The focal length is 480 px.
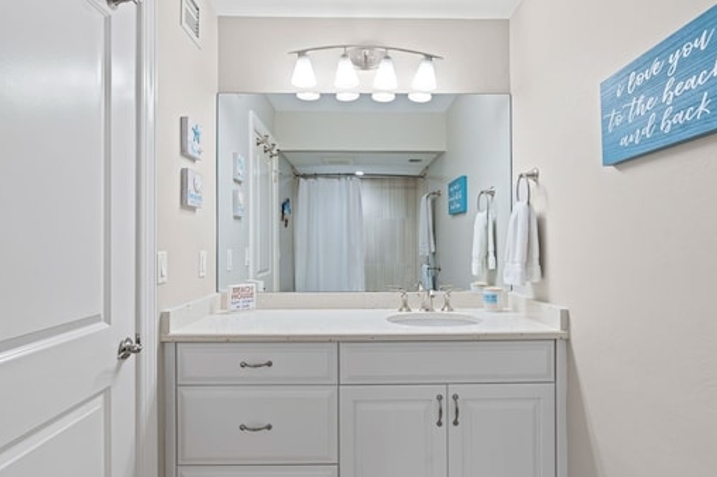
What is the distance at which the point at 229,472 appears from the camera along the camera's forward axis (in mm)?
1737

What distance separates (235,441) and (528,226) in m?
1.43

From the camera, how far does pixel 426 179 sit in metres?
2.52

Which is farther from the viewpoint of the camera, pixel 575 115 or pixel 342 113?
pixel 342 113

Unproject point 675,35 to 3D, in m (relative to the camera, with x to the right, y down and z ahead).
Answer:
(0.74, -0.47, 1.13)

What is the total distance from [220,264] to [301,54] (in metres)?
1.11

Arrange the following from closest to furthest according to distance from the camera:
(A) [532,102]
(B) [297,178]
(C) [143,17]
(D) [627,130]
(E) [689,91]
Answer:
(E) [689,91] → (D) [627,130] → (C) [143,17] → (A) [532,102] → (B) [297,178]

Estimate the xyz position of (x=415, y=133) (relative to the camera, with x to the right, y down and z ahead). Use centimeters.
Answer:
(30, -55, 253)

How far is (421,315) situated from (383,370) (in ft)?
1.87

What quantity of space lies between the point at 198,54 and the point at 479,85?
137cm

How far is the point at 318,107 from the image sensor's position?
8.24ft

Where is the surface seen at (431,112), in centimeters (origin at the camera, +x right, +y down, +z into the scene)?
(38, -66, 253)

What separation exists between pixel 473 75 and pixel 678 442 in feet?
6.20

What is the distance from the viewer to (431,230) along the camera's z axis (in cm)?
250

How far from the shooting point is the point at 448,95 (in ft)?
8.22

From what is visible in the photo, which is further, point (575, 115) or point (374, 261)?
point (374, 261)

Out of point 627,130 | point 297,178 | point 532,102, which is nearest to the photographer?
point 627,130

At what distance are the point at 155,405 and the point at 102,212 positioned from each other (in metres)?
0.73

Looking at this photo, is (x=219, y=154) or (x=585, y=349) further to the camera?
(x=219, y=154)

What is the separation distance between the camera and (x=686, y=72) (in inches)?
42.4

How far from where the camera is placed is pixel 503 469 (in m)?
1.76

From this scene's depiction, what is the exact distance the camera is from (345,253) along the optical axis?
98.5 inches

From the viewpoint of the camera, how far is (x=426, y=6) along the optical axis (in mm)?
2341
